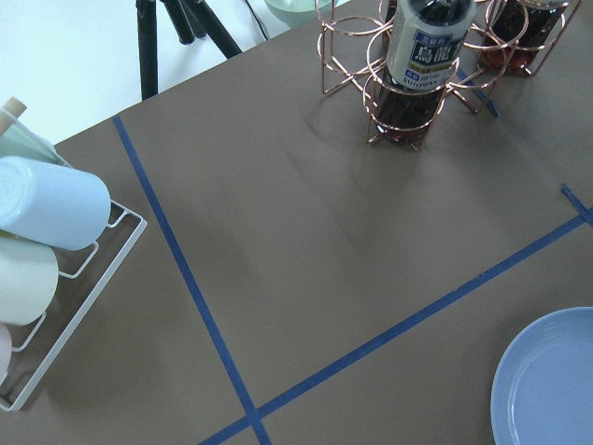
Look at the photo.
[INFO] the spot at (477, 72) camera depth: 526mm
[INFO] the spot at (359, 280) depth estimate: 449mm
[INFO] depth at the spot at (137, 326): 447mm
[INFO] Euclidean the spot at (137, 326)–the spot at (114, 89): 1002mm
